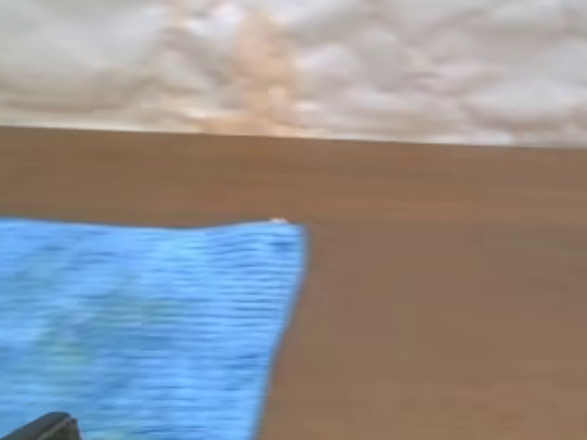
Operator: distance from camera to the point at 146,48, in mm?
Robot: Its depth is about 617 millimetres.
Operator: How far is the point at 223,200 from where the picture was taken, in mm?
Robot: Maybe 525 millimetres.
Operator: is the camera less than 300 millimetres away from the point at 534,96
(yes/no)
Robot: No
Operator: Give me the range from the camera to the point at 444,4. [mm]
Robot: It's 558 millimetres away.
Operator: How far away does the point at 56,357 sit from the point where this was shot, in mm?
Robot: Roughly 370 millimetres from the viewpoint.
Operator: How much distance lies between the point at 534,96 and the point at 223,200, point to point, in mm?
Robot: approx 302 millimetres
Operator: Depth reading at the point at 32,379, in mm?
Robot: It's about 355 millimetres away.
